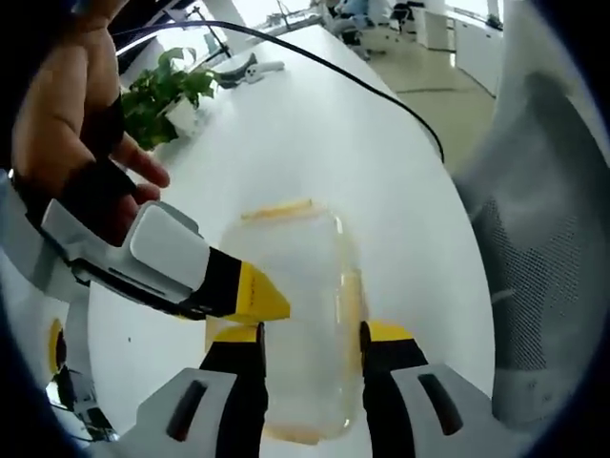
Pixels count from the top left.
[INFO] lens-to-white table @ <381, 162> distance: 23.4 centimeters
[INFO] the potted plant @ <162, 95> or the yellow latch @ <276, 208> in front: the yellow latch
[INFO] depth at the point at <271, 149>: 30.9 centimeters
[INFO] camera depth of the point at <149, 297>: 9.7 centimeters
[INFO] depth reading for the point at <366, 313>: 17.0 centimeters
